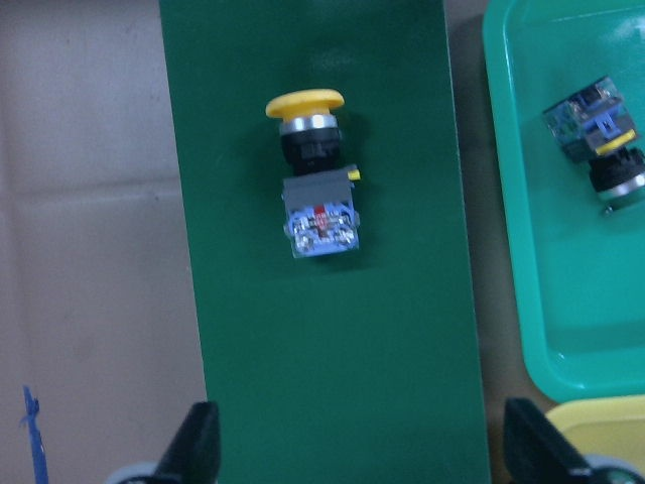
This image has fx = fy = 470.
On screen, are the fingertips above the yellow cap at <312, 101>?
No.
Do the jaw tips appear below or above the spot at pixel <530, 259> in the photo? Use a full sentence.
The jaw tips appear below the spot at pixel <530, 259> in the photo.
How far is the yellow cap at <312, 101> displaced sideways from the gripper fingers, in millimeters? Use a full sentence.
The lateral move that lines the hand up with the yellow cap at <312, 101> is 18 millimeters left.
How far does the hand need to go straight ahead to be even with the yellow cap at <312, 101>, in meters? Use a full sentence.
Only counting the approach direction, the yellow cap at <312, 101> is forward of the fingertip plane by 0.075 meters.
